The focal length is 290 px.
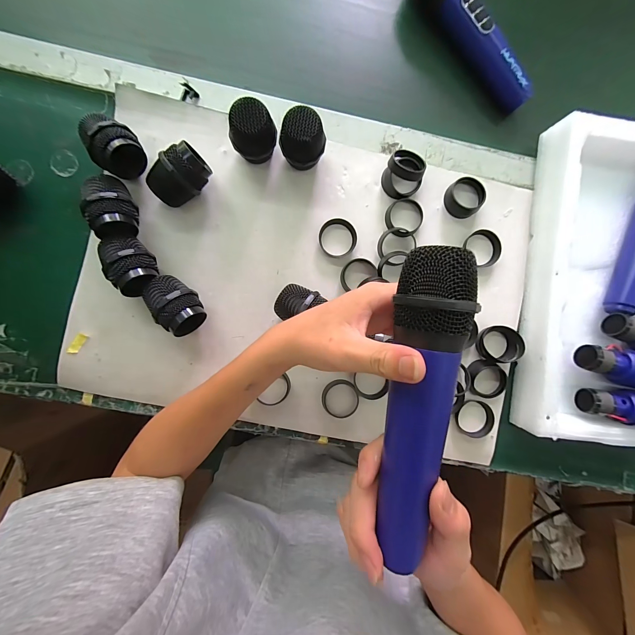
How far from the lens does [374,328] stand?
0.200 metres

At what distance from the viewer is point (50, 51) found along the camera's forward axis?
323 millimetres

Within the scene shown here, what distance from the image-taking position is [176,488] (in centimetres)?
27.3

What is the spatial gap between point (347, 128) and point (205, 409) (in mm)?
347

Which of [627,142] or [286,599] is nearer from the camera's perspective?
[286,599]

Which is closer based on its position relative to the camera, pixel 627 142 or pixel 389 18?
pixel 627 142

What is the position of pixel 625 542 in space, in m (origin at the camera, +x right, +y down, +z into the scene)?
(0.562, 0.410, 0.525)

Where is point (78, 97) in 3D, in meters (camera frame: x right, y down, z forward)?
(-0.268, -0.246, 0.322)

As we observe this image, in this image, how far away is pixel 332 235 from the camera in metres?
0.343

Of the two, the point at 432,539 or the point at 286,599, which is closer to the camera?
the point at 432,539

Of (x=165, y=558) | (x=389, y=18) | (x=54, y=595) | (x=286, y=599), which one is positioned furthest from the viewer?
(x=389, y=18)

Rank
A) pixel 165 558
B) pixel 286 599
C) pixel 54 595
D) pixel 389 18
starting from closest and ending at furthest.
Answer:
pixel 54 595 → pixel 165 558 → pixel 286 599 → pixel 389 18

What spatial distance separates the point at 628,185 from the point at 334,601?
0.542m

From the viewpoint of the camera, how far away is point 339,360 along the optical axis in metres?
0.185

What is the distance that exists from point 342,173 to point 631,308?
0.358m

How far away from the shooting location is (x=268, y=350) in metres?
0.226

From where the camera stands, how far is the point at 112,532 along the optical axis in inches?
8.73

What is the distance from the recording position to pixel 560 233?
31.4cm

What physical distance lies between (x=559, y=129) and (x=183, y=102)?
42.8 centimetres

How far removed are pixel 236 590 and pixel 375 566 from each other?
157 millimetres

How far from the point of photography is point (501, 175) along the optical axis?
35.6cm

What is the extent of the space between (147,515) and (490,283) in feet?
1.399

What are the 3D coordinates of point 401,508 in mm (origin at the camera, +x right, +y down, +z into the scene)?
(54, 122, 184)
